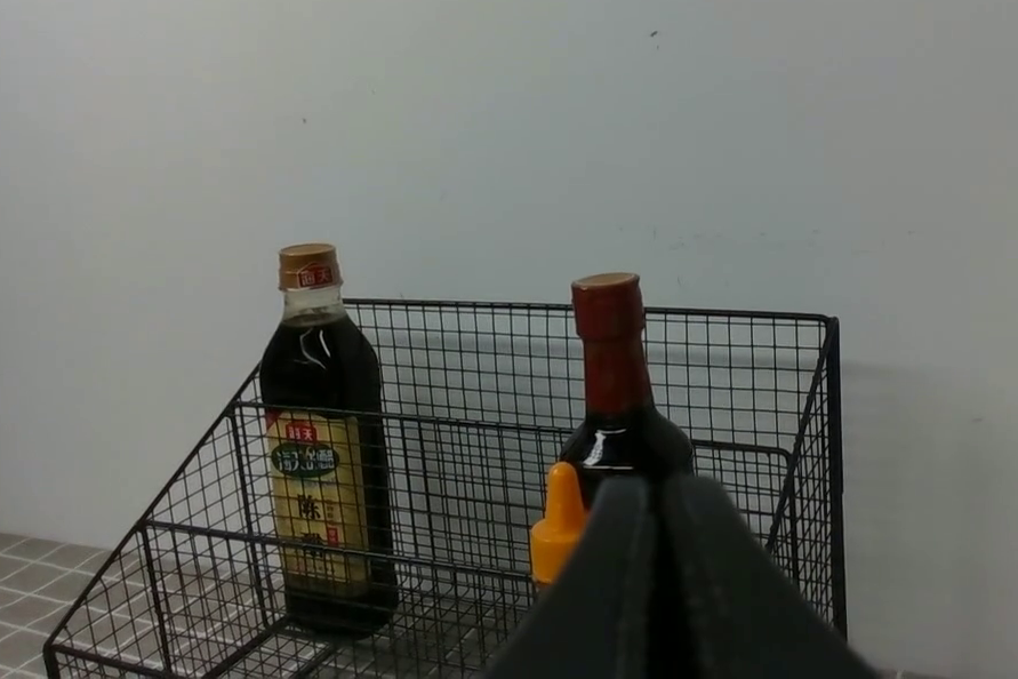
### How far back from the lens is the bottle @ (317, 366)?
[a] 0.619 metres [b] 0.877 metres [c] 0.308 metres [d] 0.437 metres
[a]

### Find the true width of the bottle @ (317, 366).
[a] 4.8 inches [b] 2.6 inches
[b]

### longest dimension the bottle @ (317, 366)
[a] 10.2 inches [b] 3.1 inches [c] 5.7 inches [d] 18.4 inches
[a]

